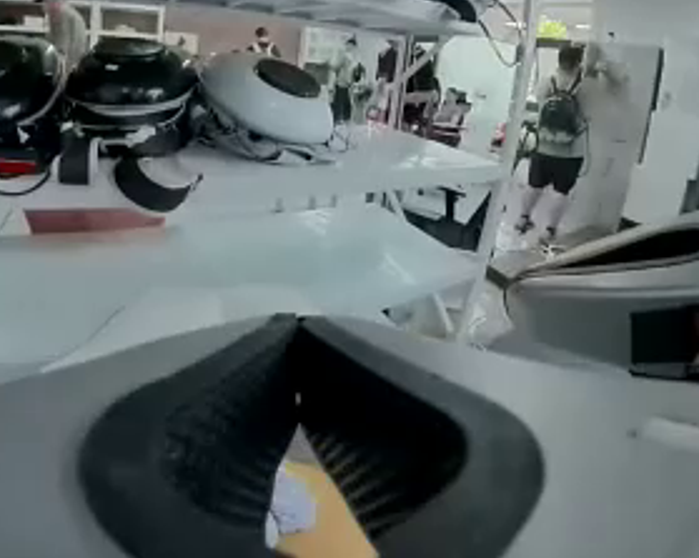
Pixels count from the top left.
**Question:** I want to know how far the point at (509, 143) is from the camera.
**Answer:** 3.6 ft.

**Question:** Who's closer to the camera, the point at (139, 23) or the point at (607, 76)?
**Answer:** The point at (607, 76).

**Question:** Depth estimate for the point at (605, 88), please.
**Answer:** 9.5 ft.

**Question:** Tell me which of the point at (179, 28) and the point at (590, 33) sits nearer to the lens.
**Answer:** The point at (590, 33).

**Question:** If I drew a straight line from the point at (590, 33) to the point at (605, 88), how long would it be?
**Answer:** 2.3 ft.

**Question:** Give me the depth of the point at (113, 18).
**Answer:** 10.7 ft.

